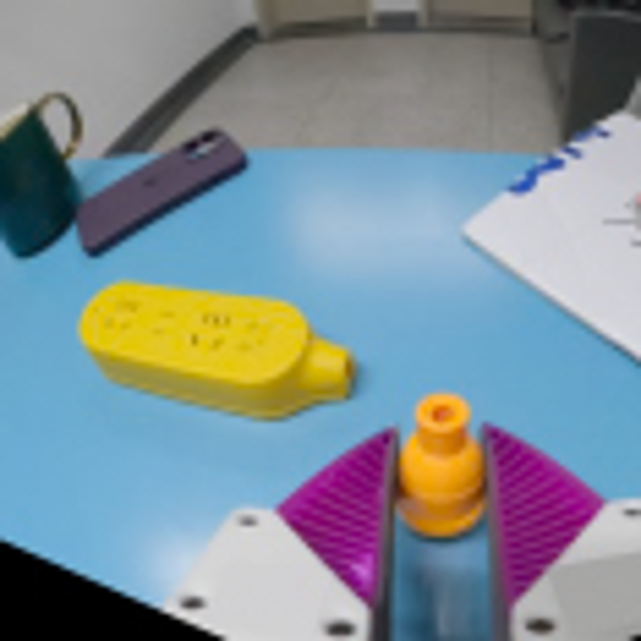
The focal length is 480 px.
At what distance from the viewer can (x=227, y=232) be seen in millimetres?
346

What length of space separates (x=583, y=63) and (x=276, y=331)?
150.7 cm

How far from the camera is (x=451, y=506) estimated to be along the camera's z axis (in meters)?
0.151

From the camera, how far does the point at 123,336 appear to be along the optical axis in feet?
0.836

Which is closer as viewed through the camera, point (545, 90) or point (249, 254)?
point (249, 254)

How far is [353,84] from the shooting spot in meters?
2.483

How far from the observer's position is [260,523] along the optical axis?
107 mm

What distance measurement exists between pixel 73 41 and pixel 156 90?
76.7cm

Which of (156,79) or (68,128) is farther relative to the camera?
(156,79)

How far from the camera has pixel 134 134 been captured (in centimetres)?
238.9

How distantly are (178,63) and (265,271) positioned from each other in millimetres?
2975

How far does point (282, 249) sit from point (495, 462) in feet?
0.736

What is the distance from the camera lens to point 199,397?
0.248 m

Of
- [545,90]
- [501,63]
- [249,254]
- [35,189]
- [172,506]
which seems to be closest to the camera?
[172,506]

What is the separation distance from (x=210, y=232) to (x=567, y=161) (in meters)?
0.276

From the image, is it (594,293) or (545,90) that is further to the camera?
(545,90)

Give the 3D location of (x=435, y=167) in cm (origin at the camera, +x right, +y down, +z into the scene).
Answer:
(8.7, -11.8, 34.8)

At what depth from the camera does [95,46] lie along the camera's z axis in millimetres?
1971

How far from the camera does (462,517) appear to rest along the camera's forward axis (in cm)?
15.9

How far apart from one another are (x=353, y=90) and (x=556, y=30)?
1165 mm

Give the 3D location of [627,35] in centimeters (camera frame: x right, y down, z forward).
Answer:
(92.0, -87.3, 106.3)

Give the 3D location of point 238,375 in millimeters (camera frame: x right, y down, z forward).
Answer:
(-39, 26, 224)

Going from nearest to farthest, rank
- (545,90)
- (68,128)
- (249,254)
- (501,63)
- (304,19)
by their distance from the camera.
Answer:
(249,254)
(68,128)
(545,90)
(501,63)
(304,19)
